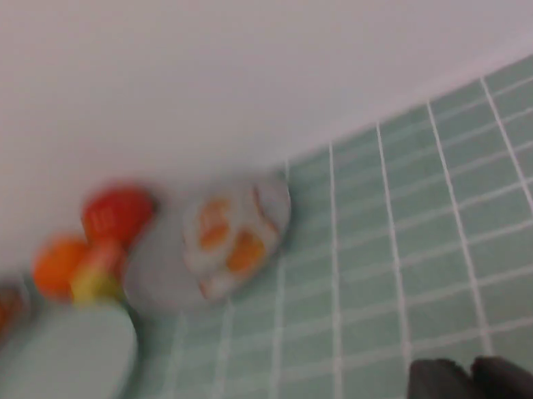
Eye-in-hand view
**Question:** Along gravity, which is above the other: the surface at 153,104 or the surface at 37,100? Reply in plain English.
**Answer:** The surface at 37,100 is higher.

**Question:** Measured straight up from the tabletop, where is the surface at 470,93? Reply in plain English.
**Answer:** Its height is 0.0 inches.

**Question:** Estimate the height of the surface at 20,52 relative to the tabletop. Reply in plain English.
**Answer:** It's 8.4 inches up.

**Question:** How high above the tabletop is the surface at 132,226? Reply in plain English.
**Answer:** It's 1.0 inches up.

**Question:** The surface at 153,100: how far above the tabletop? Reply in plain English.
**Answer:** Its height is 4.3 inches.

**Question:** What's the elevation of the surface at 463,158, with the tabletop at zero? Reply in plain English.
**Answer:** Its height is 0.0 inches.

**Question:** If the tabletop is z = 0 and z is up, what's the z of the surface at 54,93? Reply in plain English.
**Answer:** It's 6.4 inches up.

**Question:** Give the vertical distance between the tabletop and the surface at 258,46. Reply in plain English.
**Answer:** Its height is 4.3 inches.

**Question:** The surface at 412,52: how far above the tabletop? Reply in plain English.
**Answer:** It's 1.4 inches up.

